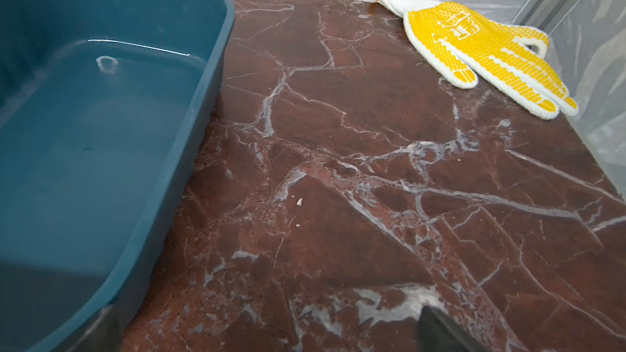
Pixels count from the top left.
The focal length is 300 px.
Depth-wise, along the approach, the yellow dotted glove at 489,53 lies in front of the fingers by 0.263 meters.
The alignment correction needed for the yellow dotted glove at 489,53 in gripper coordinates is 0.229 meters right and 0.027 meters up.
